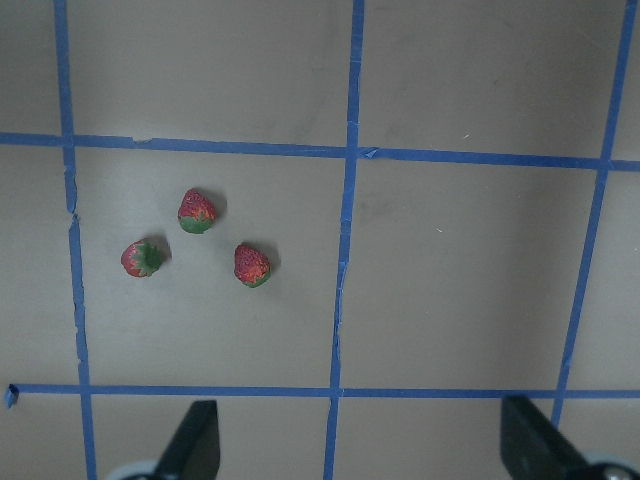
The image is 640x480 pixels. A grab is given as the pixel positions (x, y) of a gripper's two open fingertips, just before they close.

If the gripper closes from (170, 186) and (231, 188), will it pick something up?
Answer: No

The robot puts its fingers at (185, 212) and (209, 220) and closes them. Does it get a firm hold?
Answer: No

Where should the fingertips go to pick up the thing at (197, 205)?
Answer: [[175, 185], [220, 234]]

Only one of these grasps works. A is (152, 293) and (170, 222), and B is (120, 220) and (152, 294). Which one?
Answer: B

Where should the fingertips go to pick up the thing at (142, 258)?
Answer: [[124, 234], [166, 278]]

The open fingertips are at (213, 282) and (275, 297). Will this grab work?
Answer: No

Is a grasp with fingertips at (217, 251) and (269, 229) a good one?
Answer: No

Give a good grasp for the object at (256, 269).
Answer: [[221, 255], [282, 272]]

